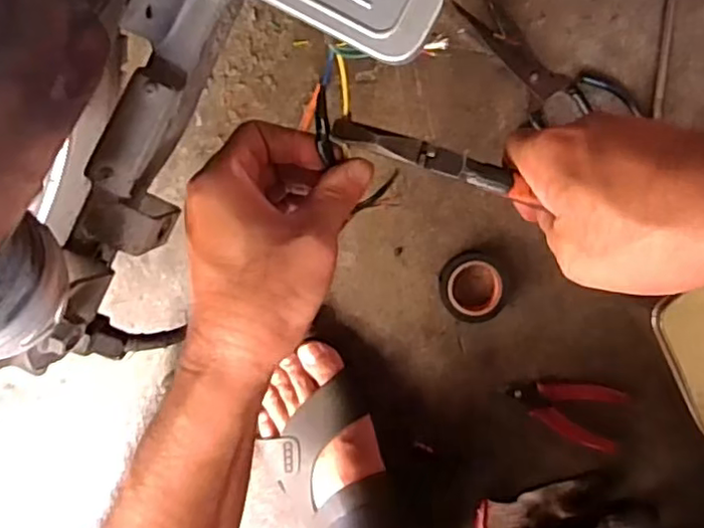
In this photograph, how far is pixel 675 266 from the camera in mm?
215

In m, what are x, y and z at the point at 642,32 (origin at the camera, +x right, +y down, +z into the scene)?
(0.269, -0.215, 0.539)

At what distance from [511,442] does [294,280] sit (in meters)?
0.39

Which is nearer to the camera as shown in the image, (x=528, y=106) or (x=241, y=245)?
(x=241, y=245)

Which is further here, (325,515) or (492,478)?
(492,478)

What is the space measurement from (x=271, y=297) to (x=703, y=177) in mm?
182

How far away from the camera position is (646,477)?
0.61m

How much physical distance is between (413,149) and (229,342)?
0.12 metres

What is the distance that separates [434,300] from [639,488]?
28.2 centimetres

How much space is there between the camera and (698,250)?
0.675 feet

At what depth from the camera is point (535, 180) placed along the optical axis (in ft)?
0.84

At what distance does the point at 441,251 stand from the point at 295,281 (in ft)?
1.00

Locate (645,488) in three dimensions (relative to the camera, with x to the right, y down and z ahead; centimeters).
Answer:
(29.0, 22.1, 61.3)

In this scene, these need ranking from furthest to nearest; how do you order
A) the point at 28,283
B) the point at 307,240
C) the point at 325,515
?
the point at 325,515 → the point at 307,240 → the point at 28,283

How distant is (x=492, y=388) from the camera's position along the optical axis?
0.60 metres

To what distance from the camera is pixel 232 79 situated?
55.2 cm

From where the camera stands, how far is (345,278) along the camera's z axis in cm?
57.7

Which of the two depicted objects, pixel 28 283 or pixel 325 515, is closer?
pixel 28 283

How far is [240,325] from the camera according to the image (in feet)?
0.93

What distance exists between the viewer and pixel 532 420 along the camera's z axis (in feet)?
1.91

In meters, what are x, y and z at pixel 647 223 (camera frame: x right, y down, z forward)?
(0.107, -0.014, 0.215)

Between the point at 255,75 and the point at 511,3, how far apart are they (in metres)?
0.24

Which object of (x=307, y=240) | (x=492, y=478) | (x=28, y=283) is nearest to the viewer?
(x=28, y=283)
